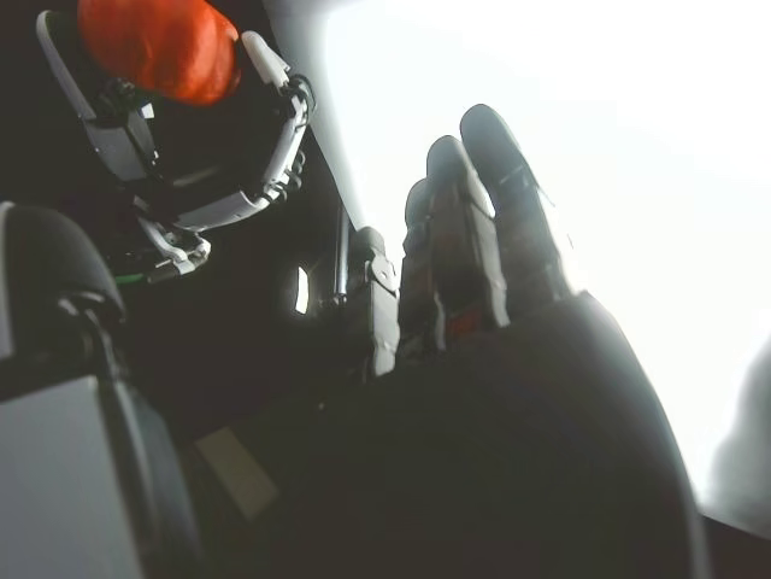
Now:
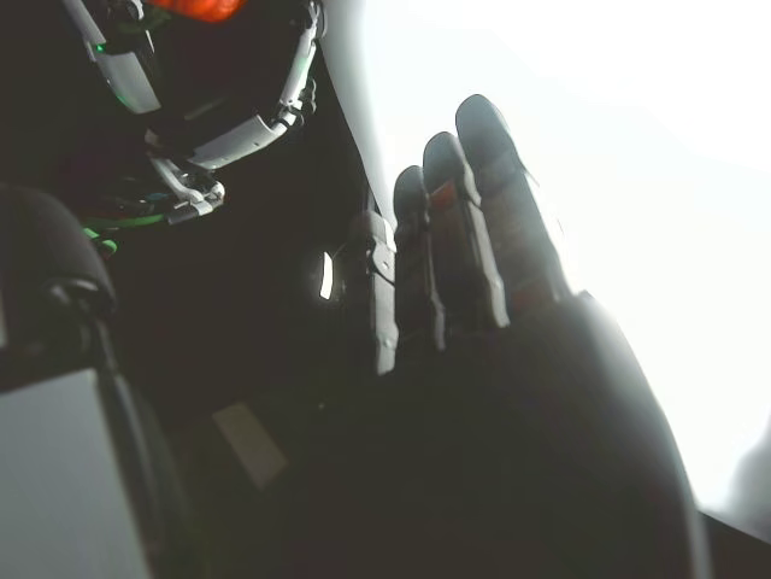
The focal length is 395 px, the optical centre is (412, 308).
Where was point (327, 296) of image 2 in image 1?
[303, 310]
